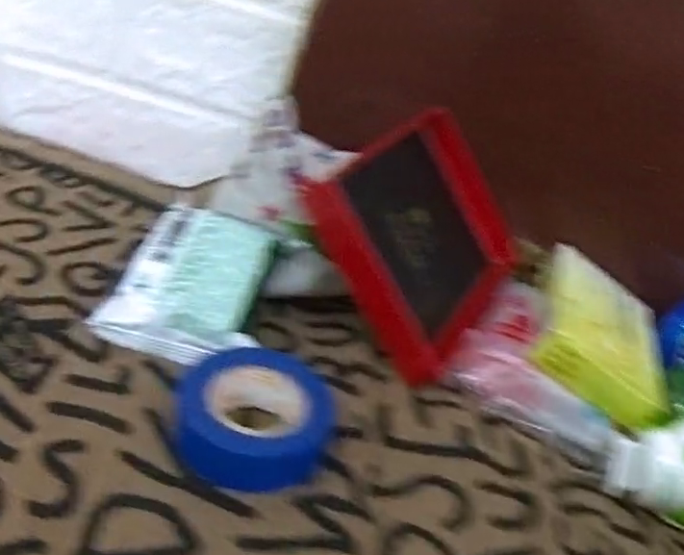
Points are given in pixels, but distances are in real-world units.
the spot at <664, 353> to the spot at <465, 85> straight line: 19 cm.
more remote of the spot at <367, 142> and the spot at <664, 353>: The spot at <367, 142>.
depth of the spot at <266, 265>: 30 cm.
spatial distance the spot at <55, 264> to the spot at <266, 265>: 11 cm.
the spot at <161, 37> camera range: 44 cm.
